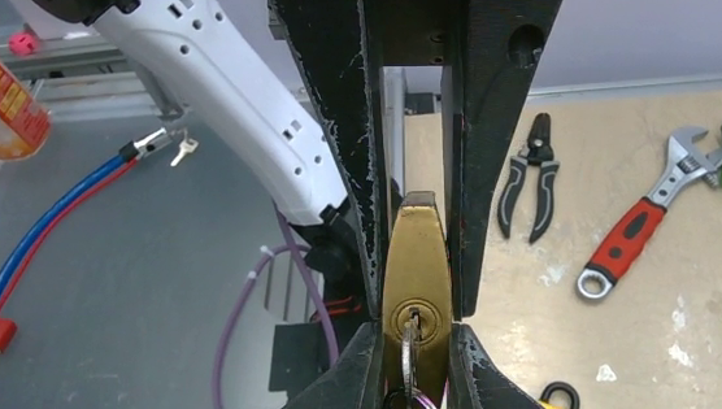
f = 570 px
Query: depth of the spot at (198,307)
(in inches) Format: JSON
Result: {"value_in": 23.2}
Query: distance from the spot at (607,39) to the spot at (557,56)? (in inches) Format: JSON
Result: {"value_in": 2.4}
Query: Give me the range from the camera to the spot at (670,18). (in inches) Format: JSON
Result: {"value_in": 25.4}
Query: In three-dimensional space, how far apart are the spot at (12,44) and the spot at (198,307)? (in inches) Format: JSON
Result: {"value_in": 25.8}
